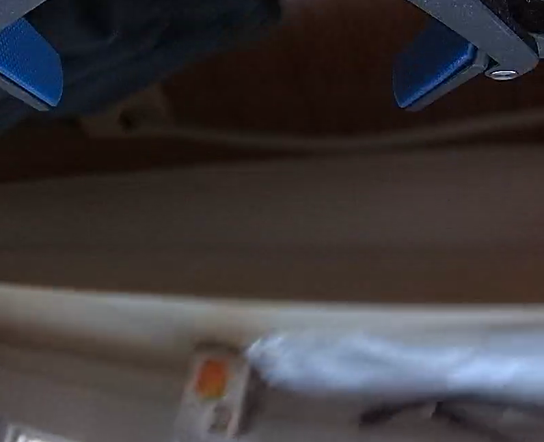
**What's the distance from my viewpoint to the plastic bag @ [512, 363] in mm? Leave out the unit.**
194

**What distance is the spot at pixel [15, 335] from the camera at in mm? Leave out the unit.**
382

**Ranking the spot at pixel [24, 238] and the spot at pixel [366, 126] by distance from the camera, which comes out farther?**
spot at pixel [24, 238]

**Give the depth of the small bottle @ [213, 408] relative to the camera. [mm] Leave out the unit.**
260

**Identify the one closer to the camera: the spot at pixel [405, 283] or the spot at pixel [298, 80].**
spot at pixel [405, 283]

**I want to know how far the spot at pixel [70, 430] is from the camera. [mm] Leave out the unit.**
352

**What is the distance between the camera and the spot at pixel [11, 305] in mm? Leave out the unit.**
301

